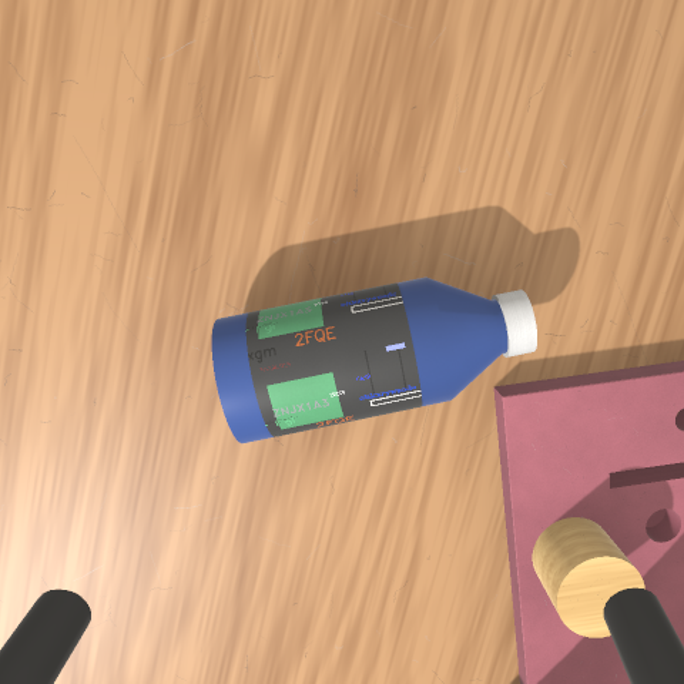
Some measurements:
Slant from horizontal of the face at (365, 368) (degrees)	1
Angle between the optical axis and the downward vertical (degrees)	12
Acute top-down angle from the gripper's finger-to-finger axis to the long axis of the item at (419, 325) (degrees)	10
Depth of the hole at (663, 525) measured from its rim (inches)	0.6
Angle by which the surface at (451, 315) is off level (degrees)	43
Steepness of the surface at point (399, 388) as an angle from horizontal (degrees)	24
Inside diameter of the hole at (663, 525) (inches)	0.8
